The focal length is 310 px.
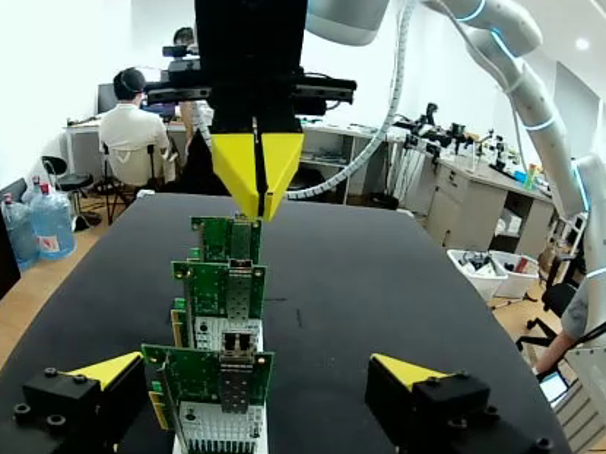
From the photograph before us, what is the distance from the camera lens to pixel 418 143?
2312mm

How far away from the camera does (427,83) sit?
9.103 feet

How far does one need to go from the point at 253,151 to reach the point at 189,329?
0.148 metres

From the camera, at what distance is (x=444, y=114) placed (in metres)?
2.866

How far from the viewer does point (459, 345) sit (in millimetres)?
367

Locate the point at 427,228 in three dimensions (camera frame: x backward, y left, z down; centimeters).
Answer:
(-222.6, -95.6, 0.0)

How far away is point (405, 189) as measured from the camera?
2.664m

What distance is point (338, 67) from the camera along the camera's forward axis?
8.964 feet

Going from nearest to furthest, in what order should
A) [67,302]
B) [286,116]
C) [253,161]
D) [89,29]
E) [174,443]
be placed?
[253,161] → [286,116] → [174,443] → [67,302] → [89,29]

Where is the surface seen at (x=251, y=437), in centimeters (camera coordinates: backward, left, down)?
(-16.4, 2.9, 13.6)

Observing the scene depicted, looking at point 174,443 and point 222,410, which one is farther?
point 174,443

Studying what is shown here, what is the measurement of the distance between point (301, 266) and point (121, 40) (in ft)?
10.765

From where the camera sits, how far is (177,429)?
14.9 cm

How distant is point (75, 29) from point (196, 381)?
127.65 inches

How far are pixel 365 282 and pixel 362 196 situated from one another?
8.879 feet

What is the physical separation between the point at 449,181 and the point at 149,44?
2.967 metres

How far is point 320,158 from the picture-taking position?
279.0cm

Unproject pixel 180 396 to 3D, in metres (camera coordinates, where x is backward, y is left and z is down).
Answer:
(-0.142, 0.065, 0.094)

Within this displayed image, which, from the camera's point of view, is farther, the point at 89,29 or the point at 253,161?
the point at 89,29

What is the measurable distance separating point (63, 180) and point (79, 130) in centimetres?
55.7

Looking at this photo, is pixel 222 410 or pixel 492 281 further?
pixel 492 281

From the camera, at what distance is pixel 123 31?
2302 mm

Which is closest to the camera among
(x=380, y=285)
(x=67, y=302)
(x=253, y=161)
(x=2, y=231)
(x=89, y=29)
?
(x=253, y=161)
